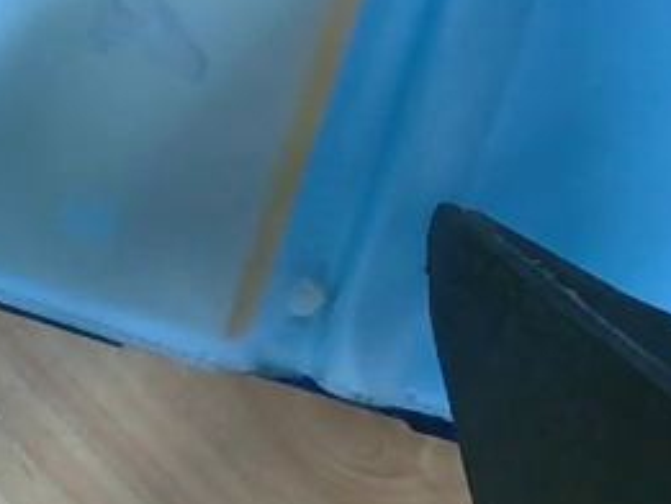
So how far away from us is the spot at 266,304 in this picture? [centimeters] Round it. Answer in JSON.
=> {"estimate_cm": 16}
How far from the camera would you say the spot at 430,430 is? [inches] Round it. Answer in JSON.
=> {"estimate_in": 7}
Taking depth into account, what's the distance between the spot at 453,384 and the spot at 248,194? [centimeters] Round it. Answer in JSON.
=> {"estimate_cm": 4}
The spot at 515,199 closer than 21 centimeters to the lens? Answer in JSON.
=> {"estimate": true}
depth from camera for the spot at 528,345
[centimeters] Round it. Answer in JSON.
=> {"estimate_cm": 12}
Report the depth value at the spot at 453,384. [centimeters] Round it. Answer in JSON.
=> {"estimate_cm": 14}
